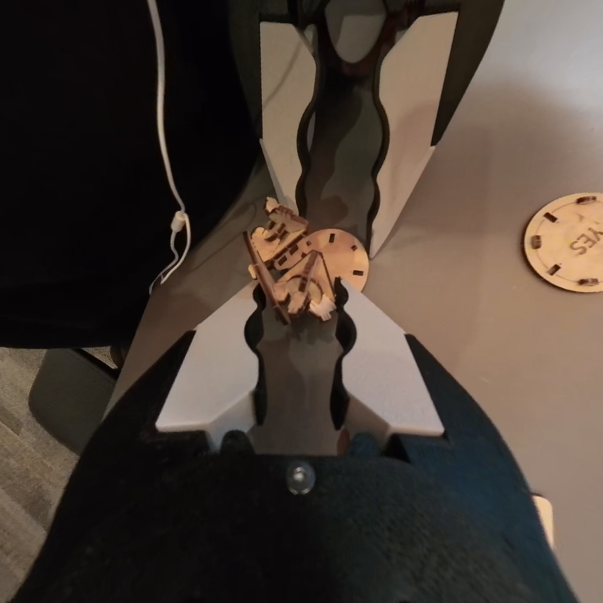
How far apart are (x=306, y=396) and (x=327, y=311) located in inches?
2.92

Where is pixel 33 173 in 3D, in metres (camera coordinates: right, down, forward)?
(-0.111, -0.053, 0.105)

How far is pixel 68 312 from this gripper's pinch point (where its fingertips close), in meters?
0.161

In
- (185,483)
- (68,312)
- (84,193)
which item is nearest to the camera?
(185,483)

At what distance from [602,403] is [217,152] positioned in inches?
10.17

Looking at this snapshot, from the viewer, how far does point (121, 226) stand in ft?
0.486

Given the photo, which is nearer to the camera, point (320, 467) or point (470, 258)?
point (320, 467)

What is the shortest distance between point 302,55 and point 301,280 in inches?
3.67

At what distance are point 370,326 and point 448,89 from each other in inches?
3.89

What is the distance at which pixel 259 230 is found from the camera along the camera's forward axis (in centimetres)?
12.2

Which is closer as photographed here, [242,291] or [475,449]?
[475,449]

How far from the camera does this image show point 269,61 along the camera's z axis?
0.108 meters

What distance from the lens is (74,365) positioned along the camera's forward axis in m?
0.297

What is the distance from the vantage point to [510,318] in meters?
0.140

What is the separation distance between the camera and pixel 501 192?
0.147 m

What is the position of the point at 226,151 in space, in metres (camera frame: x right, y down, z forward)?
(-0.051, -0.102, 0.172)

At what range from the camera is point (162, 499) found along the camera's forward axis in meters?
0.047

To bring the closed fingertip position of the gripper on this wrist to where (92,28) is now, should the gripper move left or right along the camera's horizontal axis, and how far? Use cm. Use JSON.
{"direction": "left", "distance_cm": 7.7}

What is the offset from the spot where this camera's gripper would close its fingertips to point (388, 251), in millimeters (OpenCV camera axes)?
(55, -18, 8)

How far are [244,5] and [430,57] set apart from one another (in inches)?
2.97

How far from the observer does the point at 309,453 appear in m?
0.161

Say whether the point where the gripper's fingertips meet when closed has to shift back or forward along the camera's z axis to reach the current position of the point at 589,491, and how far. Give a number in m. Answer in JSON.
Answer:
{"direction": "back", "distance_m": 0.028}

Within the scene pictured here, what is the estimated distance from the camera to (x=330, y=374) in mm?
162

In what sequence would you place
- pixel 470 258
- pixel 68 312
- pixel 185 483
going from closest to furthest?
pixel 185 483 → pixel 470 258 → pixel 68 312

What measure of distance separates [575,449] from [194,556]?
0.593 feet

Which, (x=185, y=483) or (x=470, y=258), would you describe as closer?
(x=185, y=483)

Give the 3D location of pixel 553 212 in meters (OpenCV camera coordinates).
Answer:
(0.136, -0.048, 0.137)
